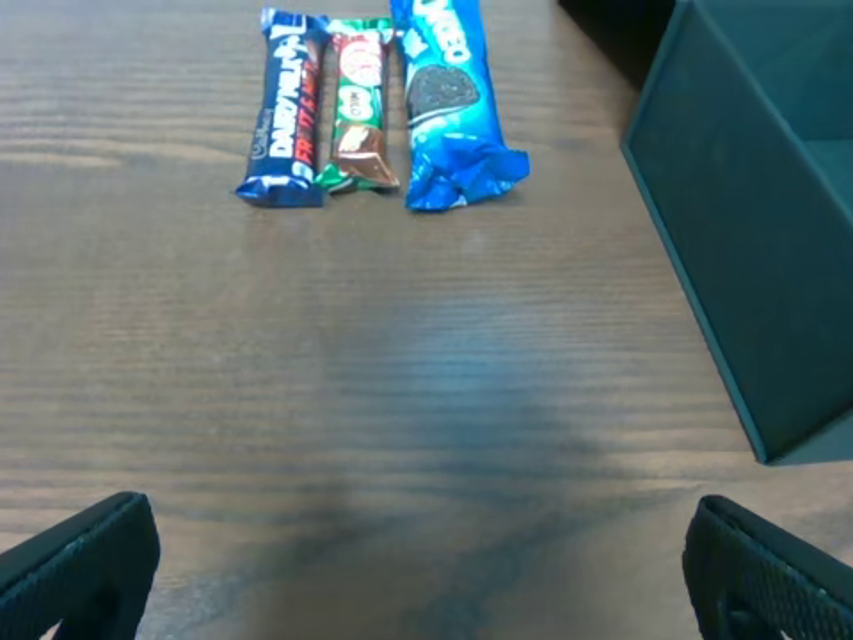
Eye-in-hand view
What's the fingertip-to-target distance if the target is the blue chocolate bar at <279, 185>? 20.1 centimeters
what in-plane offset gets the end effector aligned with the blue oreo packet at <470, 169> in the wrist cam view right: 2.4 centimeters, then up: 2.0 centimeters
Along the approach vector, what's the offset from the TCP to the blue oreo packet at <470, 169>? 18.8 centimeters
